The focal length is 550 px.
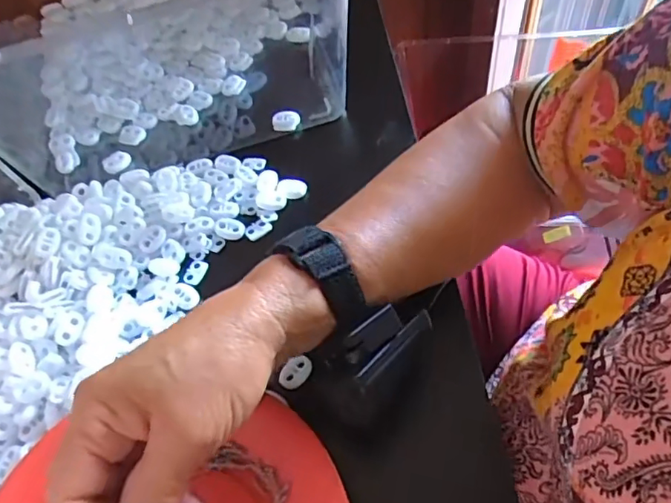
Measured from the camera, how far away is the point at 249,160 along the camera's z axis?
0.436 m

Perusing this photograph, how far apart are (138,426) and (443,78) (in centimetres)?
64.3

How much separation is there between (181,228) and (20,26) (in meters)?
0.323

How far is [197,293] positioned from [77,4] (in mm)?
356

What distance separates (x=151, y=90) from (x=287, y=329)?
0.322m

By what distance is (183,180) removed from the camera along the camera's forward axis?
42.2 centimetres

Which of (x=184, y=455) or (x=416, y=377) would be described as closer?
(x=184, y=455)

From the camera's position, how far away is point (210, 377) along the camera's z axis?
9.21 inches

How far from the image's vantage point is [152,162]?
445 millimetres

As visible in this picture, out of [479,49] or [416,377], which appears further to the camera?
[479,49]

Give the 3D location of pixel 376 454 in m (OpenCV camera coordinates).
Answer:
(0.028, 0.139, 0.377)

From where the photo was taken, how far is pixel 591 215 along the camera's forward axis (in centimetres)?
30.3

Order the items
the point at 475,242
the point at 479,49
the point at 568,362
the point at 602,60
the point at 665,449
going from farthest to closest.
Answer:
the point at 479,49, the point at 475,242, the point at 602,60, the point at 568,362, the point at 665,449

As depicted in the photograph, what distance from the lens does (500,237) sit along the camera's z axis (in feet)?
1.096

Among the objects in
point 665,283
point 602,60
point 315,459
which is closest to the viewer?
point 665,283

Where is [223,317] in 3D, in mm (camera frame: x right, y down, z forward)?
(-51, 30, 249)

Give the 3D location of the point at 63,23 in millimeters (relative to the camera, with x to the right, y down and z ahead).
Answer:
(-264, -222, 534)

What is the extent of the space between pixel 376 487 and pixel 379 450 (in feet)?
0.078

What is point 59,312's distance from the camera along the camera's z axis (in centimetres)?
36.4

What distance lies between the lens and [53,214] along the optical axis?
0.401 meters

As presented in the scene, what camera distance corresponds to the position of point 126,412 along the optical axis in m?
0.232

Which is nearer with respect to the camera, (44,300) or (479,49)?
(44,300)

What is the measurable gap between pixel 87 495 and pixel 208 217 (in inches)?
8.54
